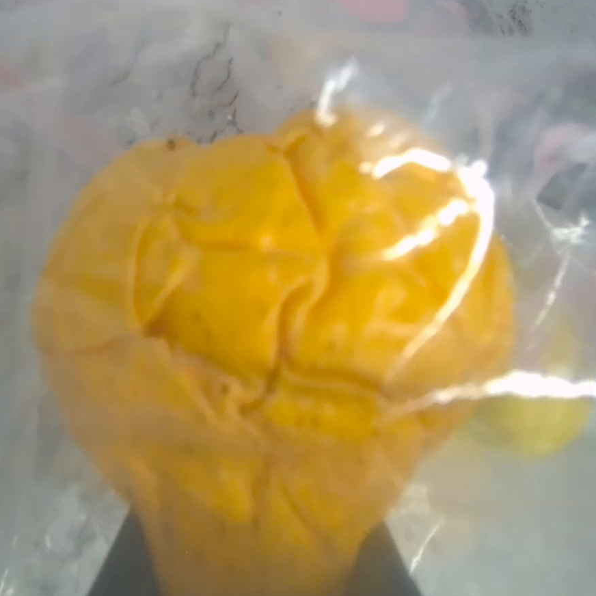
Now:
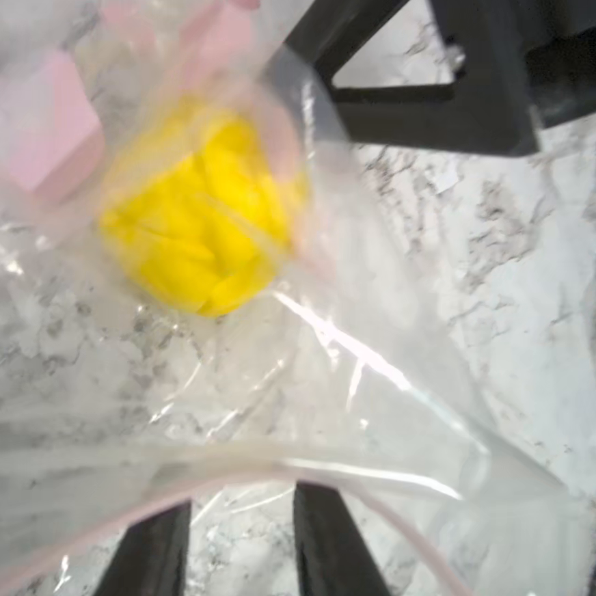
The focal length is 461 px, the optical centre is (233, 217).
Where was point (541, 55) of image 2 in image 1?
moved
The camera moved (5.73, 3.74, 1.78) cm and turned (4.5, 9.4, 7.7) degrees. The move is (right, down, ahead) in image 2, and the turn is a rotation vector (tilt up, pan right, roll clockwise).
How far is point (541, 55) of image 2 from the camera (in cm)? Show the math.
Same point in image 1: it moved, so can't triangulate
Estimated depth ≈ 10.1 cm
